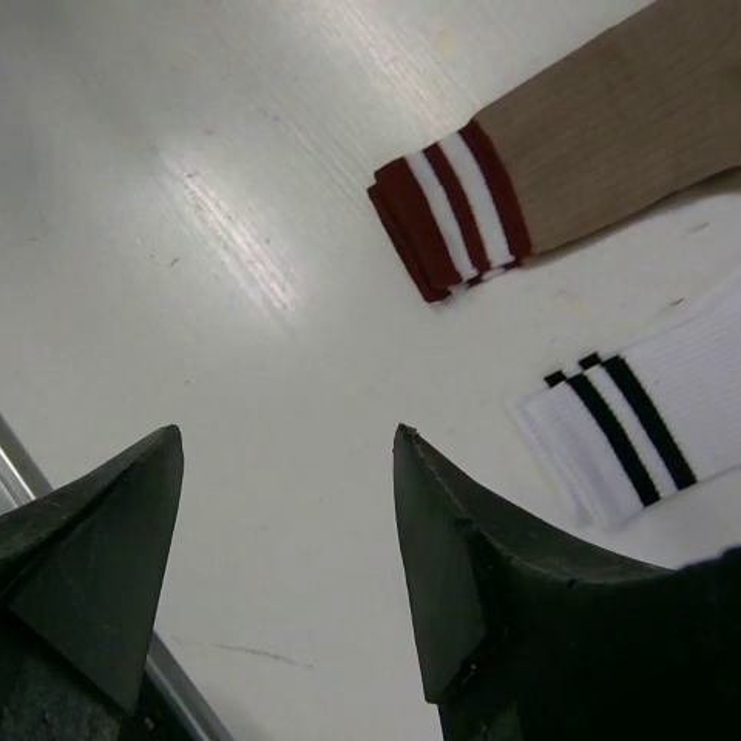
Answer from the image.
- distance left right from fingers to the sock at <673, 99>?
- 16.8 centimeters to the right
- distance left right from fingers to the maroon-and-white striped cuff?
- 7.3 centimeters to the right
